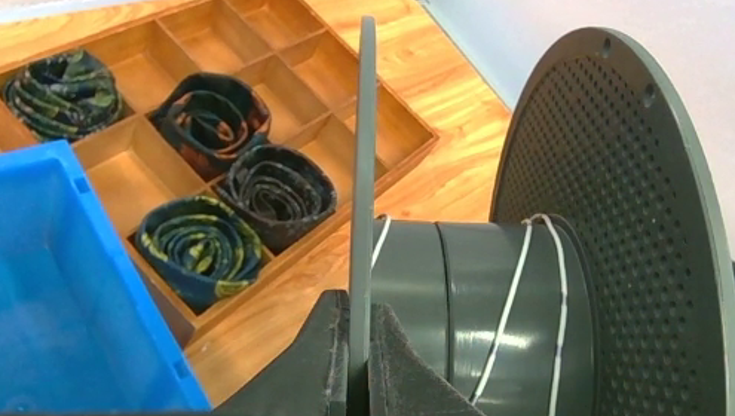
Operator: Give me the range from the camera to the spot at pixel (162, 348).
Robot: 14.6 in
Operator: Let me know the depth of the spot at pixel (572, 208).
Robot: 6.9 in
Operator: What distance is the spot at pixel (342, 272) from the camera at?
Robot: 23.5 in
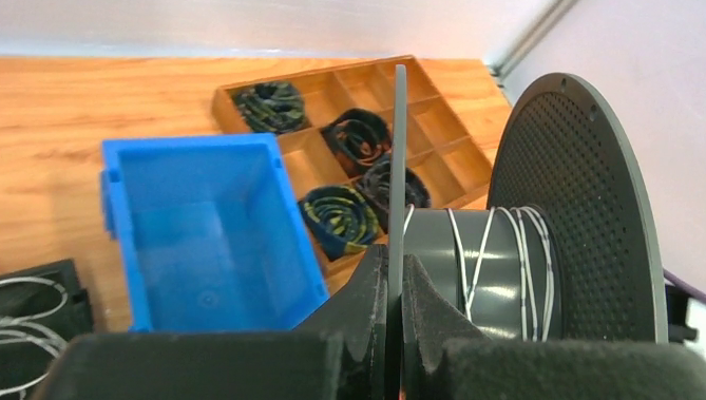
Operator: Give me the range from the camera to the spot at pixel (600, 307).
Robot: 4.9 in
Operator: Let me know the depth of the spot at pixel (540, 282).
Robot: 6.0 in
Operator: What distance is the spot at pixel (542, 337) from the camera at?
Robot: 5.8 in
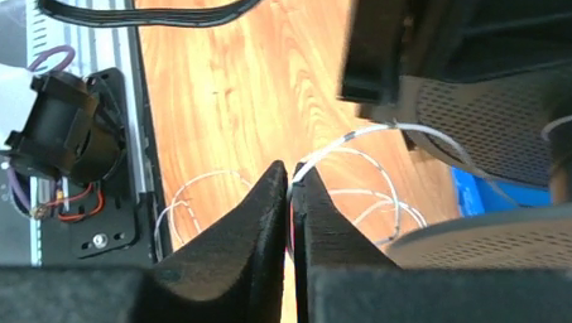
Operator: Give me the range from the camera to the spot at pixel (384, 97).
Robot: 5.1 in
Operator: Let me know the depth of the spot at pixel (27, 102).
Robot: 17.2 in
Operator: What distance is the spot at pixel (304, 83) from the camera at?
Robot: 21.8 in
